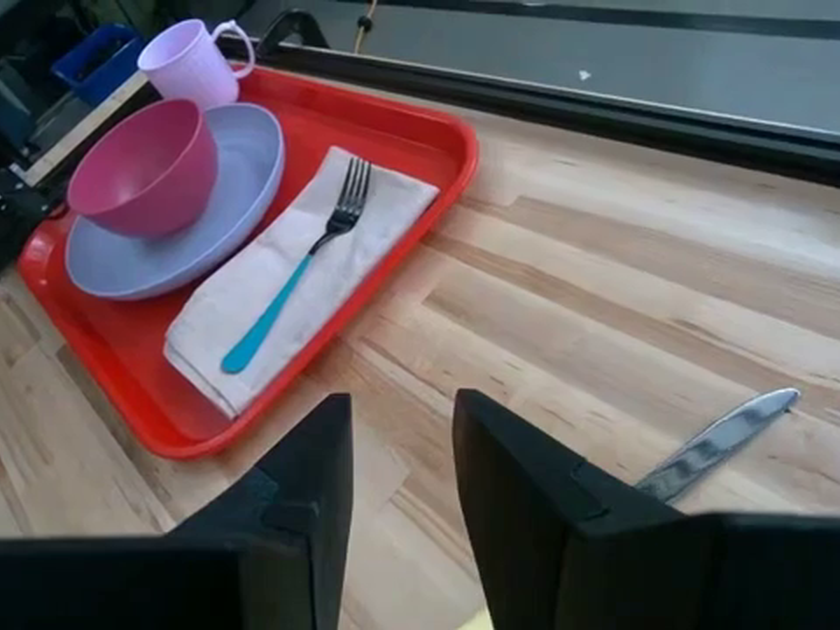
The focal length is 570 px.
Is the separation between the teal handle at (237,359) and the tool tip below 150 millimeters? No.
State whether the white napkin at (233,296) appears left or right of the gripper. Left.
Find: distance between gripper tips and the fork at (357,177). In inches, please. 15.5 inches.
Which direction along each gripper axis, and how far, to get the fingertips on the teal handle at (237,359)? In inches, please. Left by 3.7 inches / down by 4.9 inches / forward by 11.5 inches.
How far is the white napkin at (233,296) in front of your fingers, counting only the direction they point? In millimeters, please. 343 millimeters.
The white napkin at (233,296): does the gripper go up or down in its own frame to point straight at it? Down.
